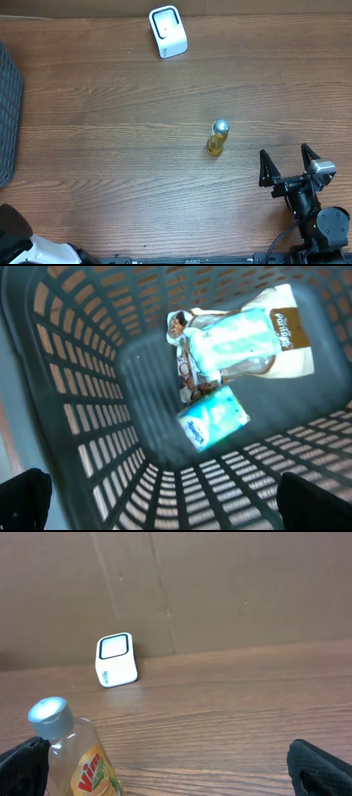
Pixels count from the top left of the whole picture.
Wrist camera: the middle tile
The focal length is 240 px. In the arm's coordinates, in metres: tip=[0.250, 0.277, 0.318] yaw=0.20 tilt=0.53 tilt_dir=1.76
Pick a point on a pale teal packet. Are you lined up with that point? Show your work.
Pale teal packet: at (231, 339)
Going straight down, the gripper lands at: (160, 433)
Gap right in the image ≈ 0.100 m
Gap up in the image ≈ 0.138 m
Image right, in the arm's axes = (cos(yaw), sin(yaw)) = (cos(0.20), sin(0.20)) = (0.980, 0.199)
Image up, in the arm's axes = (-sin(yaw), cos(yaw)) = (-0.199, 0.980)
Move = gap right × image right + gap up × image up = 0.100 × (0.980, 0.199) + 0.138 × (-0.199, 0.980) = (0.071, 0.155) m
New position = tip + move = (0.250, 0.277) + (0.071, 0.155) = (0.321, 0.432) m
Length of the move = √(0.071² + 0.155²) = 0.170 m
Lined up (within 0.02 m)? 0.170 ≥ 0.02, so no
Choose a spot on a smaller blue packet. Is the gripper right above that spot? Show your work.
Smaller blue packet: at (215, 418)
Going straight down, the gripper lands at: (160, 433)
Gap right in the image ≈ 0.064 m
Gap up in the image ≈ 0.024 m
Image right, in the arm's axes = (cos(yaw), sin(yaw)) = (cos(0.20), sin(0.20)) = (0.980, 0.199)
Image up, in the arm's axes = (-sin(yaw), cos(yaw)) = (-0.199, 0.980)
Move = gap right × image right + gap up × image up = 0.064 × (0.980, 0.199) + 0.024 × (-0.199, 0.980) = (0.058, 0.036) m
New position = tip + move = (0.250, 0.277) + (0.058, 0.036) = (0.308, 0.313) m
Length of the move = √(0.058² + 0.036²) = 0.068 m
Lined up (within 0.02 m)? 0.068 ≥ 0.02, so no
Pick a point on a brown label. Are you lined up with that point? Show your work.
Brown label: at (285, 332)
Going straight down, the gripper lands at: (160, 433)
Gap right in the image ≈ 0.193 m
Gap up in the image ≈ 0.159 m
Image right, in the arm's axes = (cos(yaw), sin(yaw)) = (cos(0.20), sin(0.20)) = (0.980, 0.199)
Image up, in the arm's axes = (-sin(yaw), cos(yaw)) = (-0.199, 0.980)
Move = gap right × image right + gap up × image up = 0.193 × (0.980, 0.199) + 0.159 × (-0.199, 0.980) = (0.157, 0.194) m
New position = tip + move = (0.250, 0.277) + (0.157, 0.194) = (0.407, 0.471) m
Length of the move = √(0.157² + 0.194²) = 0.250 m
Lined up (within 0.02 m)? 0.250 ≥ 0.02, so no
